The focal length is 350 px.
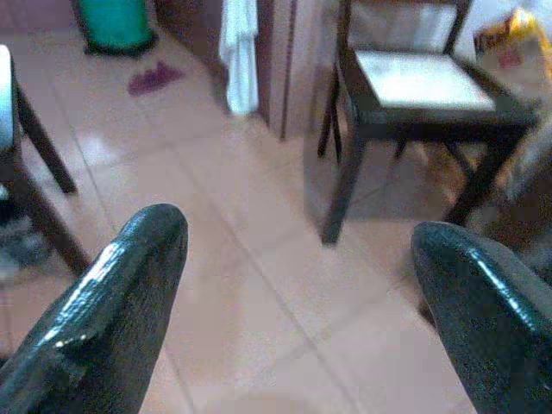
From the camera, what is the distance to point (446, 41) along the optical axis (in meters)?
0.978

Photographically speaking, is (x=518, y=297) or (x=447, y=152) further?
(x=447, y=152)

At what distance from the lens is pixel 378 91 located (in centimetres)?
77.9

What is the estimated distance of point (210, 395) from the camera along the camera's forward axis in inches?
28.46

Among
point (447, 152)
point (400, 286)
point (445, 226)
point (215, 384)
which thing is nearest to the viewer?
point (445, 226)

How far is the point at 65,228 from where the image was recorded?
750 mm

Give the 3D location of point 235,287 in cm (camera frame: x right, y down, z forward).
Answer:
(-10.7, 20.8, 88.4)

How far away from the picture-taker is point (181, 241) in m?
0.097

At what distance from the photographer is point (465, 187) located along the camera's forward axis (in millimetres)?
904

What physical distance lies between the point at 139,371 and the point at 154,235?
2.8 centimetres

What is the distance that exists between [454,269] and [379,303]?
861 mm

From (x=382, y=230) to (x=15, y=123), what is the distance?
0.903m

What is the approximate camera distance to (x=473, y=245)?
7.8cm

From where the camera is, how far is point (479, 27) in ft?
3.741

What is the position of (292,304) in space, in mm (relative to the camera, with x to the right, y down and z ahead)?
(35, 246, 865)

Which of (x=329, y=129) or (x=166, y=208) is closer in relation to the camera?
(x=166, y=208)

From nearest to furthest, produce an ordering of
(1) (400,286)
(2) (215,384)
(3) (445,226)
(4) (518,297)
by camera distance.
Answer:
1. (4) (518,297)
2. (3) (445,226)
3. (2) (215,384)
4. (1) (400,286)

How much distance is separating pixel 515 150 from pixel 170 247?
3.022 feet

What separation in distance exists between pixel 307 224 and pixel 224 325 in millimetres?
373

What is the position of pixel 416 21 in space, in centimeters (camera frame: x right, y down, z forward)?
(49.6, -65.8, 126.2)

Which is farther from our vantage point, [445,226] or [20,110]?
[20,110]

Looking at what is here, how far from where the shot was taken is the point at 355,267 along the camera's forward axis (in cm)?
94.5

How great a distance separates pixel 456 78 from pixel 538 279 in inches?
36.35
